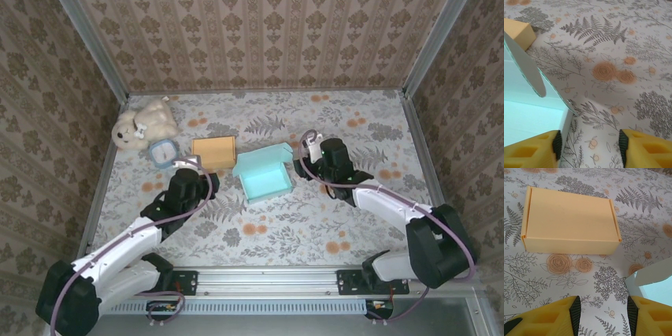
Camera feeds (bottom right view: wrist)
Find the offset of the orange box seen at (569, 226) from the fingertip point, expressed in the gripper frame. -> Left by 0.053 m, then up by 0.016 m, then forward by 0.138 m.
